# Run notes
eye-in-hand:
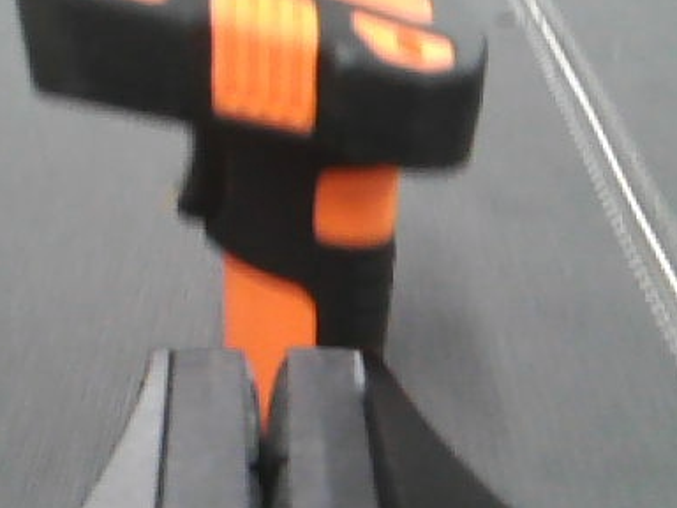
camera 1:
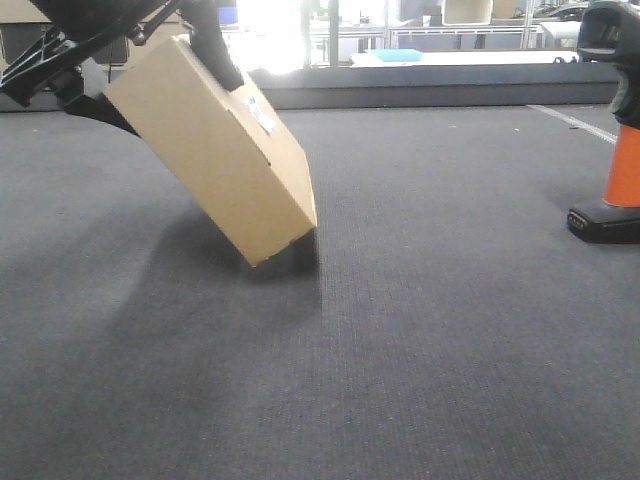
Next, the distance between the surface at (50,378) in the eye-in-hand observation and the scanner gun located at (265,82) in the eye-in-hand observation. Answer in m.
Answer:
0.188
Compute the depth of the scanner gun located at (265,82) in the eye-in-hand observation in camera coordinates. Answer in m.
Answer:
0.168
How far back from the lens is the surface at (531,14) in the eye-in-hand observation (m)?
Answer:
0.605
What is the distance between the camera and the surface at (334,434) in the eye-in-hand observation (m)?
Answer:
0.100
